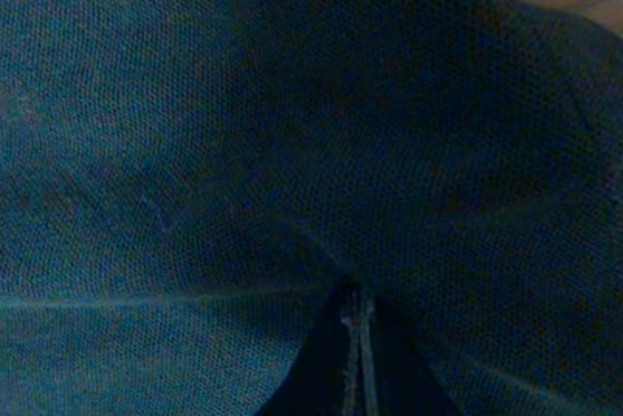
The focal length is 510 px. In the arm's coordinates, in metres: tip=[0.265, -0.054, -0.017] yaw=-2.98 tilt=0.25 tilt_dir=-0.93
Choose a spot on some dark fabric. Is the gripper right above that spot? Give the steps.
Dark fabric: at (227, 103)
Spot straight below the gripper: (360, 322)
Offset right in the picture ≈ -0.024 m
Offset up in the picture ≈ 0.041 m
Picture right, in the arm's axes = (cos(yaw), sin(yaw)) = (cos(-2.98), sin(-2.98)) = (-0.987, -0.161)
Picture up, in the arm's axes = (-sin(yaw), cos(yaw)) = (0.161, -0.987)
Move = offset right * picture right + offset up * picture up = -0.024 * (-0.987, -0.161) + 0.041 * (0.161, -0.987) = (0.030, -0.037) m
Target = tip + move = (0.265, -0.054) + (0.030, -0.037) = (0.295, -0.091) m
Length of the move = sqrt(0.030^2 + (-0.037)^2) = 0.048 m
Lined up (within 0.02 m)? 0.048 >= 0.02, so no
